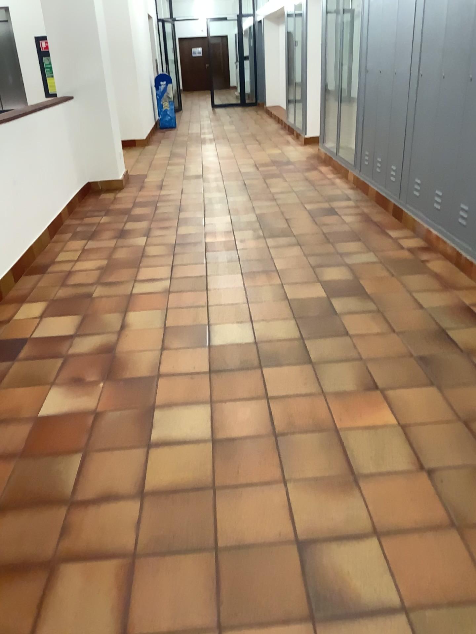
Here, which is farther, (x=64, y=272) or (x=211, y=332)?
(x=64, y=272)

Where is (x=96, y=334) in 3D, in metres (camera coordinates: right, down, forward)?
(-0.78, 0.14, 2.95)

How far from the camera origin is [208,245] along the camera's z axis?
4266mm

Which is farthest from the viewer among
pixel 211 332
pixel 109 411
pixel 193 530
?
pixel 211 332

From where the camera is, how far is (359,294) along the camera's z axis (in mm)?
3291

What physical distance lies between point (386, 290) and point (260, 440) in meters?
1.67

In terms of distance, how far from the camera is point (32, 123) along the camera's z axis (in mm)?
4262

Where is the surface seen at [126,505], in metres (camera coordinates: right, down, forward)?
(-0.37, 0.66, 1.79)

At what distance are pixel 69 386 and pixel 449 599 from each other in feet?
5.81

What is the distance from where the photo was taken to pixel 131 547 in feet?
5.35

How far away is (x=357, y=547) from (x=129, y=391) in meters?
1.24

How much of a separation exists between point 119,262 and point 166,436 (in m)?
2.16

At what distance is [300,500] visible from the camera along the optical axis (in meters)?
1.78

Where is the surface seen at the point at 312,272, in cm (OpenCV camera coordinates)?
(52, -26, 365)

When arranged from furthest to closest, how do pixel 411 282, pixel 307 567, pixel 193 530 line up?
pixel 411 282 > pixel 193 530 > pixel 307 567

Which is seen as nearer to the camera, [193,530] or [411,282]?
[193,530]

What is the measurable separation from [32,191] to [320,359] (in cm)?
284

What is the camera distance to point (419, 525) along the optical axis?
1.67 meters

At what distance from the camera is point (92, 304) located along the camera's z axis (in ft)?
10.9

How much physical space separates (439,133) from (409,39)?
0.96 m

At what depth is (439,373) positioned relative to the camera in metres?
2.44

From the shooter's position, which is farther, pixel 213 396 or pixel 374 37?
pixel 374 37

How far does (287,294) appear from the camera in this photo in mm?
3324
